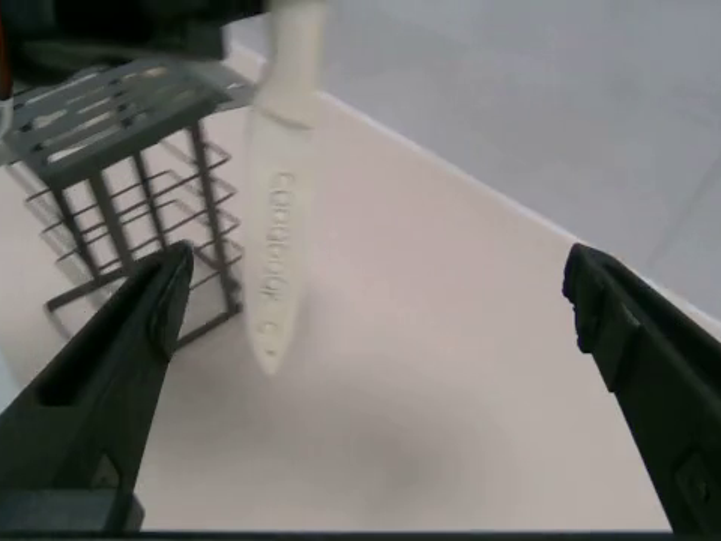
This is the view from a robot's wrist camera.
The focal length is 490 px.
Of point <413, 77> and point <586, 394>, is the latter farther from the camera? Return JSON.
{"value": false}
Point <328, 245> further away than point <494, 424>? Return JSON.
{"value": true}
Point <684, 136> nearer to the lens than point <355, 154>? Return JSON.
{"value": true}
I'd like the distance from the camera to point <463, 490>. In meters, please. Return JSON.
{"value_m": 0.367}
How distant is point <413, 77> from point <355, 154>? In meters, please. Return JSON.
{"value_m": 0.148}
